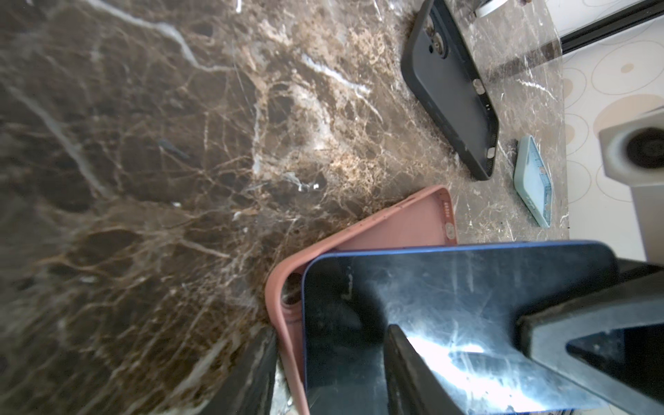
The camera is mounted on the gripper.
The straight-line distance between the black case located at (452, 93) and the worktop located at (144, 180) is 22.2 centimeters.
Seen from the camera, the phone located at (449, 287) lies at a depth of 10.2 centimeters.
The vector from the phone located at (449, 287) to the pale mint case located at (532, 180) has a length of 34.7 centimeters.
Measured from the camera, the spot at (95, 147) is 6.9 centimeters away.
